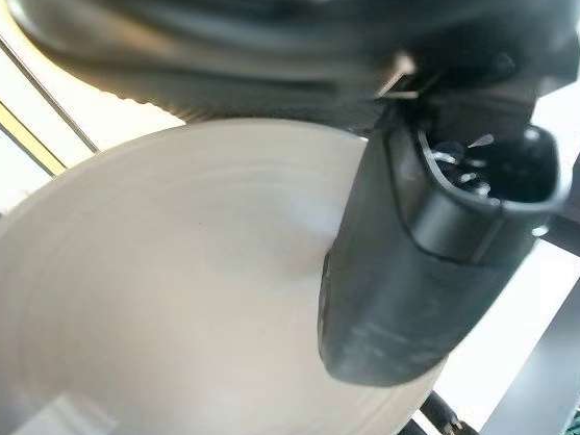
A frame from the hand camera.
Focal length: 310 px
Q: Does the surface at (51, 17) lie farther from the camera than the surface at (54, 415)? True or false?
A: false
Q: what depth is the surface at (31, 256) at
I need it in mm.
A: approx. 122 millimeters
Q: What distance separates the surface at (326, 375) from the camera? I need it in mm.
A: approx. 142 millimeters
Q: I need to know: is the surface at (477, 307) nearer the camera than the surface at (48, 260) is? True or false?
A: true
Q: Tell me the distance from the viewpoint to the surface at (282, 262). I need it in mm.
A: approx. 136 millimeters
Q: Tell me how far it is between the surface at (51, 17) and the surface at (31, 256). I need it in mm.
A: approx. 94 millimeters
